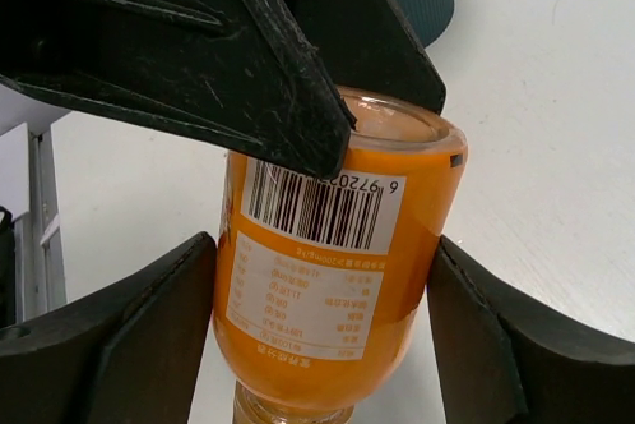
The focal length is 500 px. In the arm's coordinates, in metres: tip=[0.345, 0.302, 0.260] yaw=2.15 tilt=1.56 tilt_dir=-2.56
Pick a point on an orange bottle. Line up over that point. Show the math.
Orange bottle: at (324, 259)
Going straight down, the gripper lands at: (322, 245)
Gap right in the image ≈ 0.009 m
Gap up in the image ≈ -0.019 m
Image right, in the arm's axes = (cos(yaw), sin(yaw)) = (cos(2.15), sin(2.15)) = (-0.547, 0.837)
Image up, in the arm's axes = (-sin(yaw), cos(yaw)) = (-0.837, -0.547)
Move = gap right × image right + gap up × image up = 0.009 × (-0.547, 0.837) + (-0.019) × (-0.837, -0.547) = (0.011, 0.018) m
New position = tip + move = (0.345, 0.302) + (0.011, 0.018) = (0.356, 0.320) m
Length of the move = √(0.011² + 0.018²) = 0.021 m
Lined up to begin with (within 0.02 m)? 0.021 ≥ 0.02, so no
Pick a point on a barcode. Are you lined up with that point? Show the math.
Barcode: at (324, 213)
Going straight down, the gripper lands at: (322, 245)
Gap right in the image ≈ 0.012 m
Gap up in the image ≈ -0.013 m (measured parallel to the ground, though from here the point appears above the landing spot)
Image right, in the arm's axes = (cos(yaw), sin(yaw)) = (cos(2.15), sin(2.15)) = (-0.547, 0.837)
Image up, in the arm's axes = (-sin(yaw), cos(yaw)) = (-0.837, -0.547)
Move = gap right × image right + gap up × image up = 0.012 × (-0.547, 0.837) + (-0.013) × (-0.837, -0.547) = (0.004, 0.017) m
New position = tip + move = (0.345, 0.302) + (0.004, 0.017) = (0.349, 0.319) m
Length of the move = √(0.004² + 0.017²) = 0.017 m
Lined up (within 0.02 m)? 0.017 < 0.02, so yes
